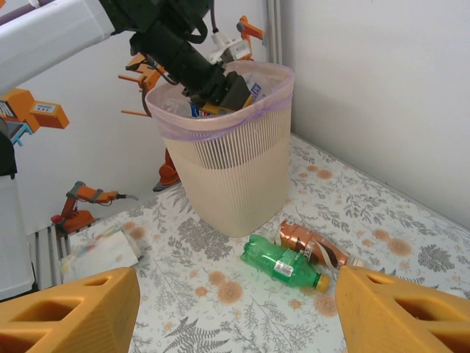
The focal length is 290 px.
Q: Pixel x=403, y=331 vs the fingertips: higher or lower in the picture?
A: lower
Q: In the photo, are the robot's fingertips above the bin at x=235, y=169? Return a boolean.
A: false
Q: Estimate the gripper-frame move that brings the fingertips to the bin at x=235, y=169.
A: 0.001 metres to the left, 0.147 metres down and 0.400 metres forward
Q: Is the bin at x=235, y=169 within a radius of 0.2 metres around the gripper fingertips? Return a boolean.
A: false
